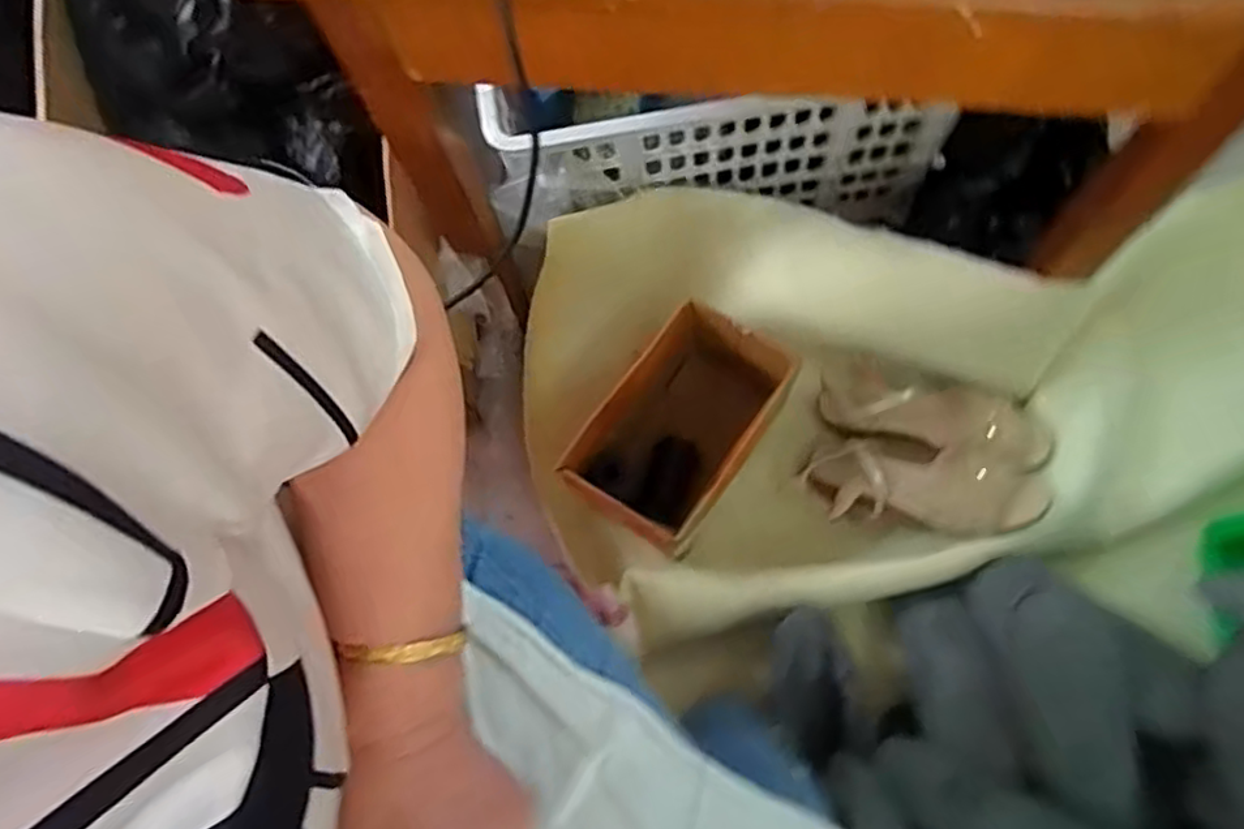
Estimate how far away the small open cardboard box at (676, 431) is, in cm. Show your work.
Opposite edges: (747, 331), (613, 521)
True span ≈ 25.4 cm
Span in the image = √((747 − 613)² + (521 − 331)²) = 232 px
Focal length ≈ 800 px
Depth = focal length × true span ÷ span in the image = 800 × 25.4 ÷ 232 = 87.6 cm
